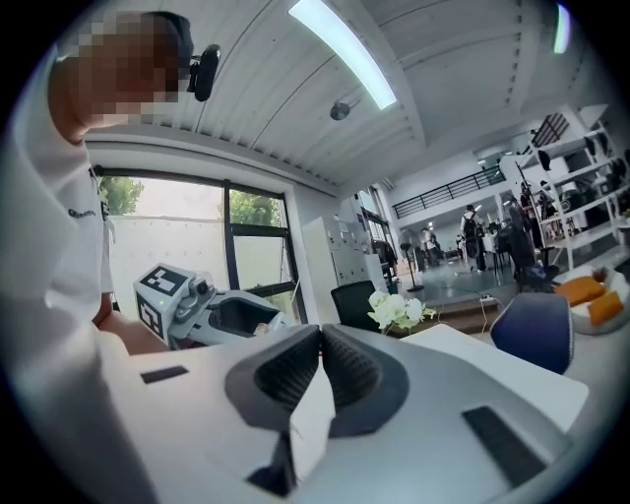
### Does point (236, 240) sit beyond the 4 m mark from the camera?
No.

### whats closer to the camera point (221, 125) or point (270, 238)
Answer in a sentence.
It's point (221, 125).

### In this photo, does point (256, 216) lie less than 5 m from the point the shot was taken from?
Yes.

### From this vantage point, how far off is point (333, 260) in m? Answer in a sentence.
It's roughly 1.78 m from the lens.

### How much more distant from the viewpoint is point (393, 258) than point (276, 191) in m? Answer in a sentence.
The gap is 1.60 m.

